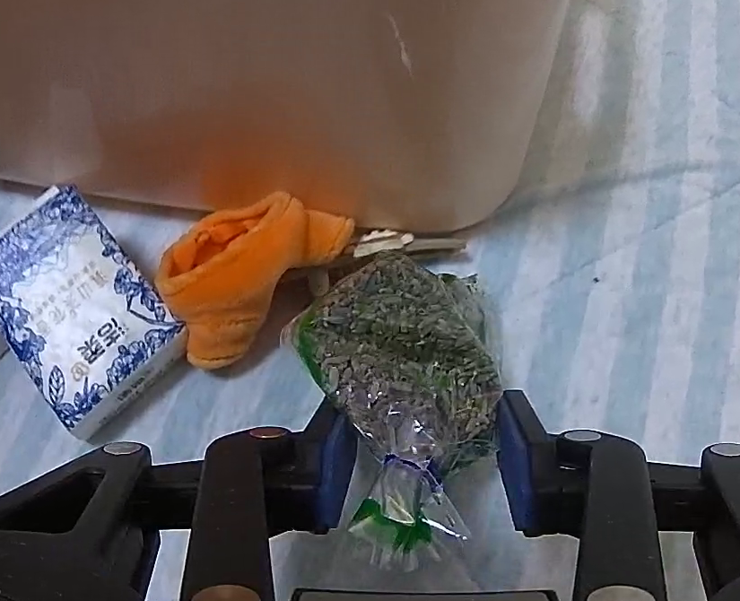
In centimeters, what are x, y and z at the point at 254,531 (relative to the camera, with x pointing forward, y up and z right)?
(7.4, -2.7, -1.4)

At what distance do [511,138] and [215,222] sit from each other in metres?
0.096

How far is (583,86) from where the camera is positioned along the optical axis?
0.241 m

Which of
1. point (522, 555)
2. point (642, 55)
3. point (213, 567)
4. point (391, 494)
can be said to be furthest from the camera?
point (642, 55)

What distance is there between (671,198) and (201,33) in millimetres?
162

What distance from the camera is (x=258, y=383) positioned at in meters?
0.196

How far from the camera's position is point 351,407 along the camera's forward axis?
13.1 centimetres

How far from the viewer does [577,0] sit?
269 mm

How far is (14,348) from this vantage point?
17.8cm

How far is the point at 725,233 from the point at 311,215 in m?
0.137

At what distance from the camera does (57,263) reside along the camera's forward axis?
0.185 meters

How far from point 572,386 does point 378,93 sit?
0.322ft

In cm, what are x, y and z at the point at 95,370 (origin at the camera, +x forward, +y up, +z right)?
(17.7, -2.0, -7.7)

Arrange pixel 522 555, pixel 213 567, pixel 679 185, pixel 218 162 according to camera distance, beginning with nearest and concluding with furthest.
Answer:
pixel 213 567
pixel 522 555
pixel 218 162
pixel 679 185

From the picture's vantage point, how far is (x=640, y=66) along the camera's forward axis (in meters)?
0.245

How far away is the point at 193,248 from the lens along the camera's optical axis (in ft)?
0.672

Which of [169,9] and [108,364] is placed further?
[108,364]

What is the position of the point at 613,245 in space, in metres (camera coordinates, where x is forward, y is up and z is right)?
(0.206, 0.017, 0.079)

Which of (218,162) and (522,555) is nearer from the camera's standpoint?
(522,555)

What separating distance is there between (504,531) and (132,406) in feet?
0.373

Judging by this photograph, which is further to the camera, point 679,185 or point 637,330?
point 679,185

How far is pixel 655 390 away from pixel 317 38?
134 mm

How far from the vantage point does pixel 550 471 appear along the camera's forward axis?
96 mm
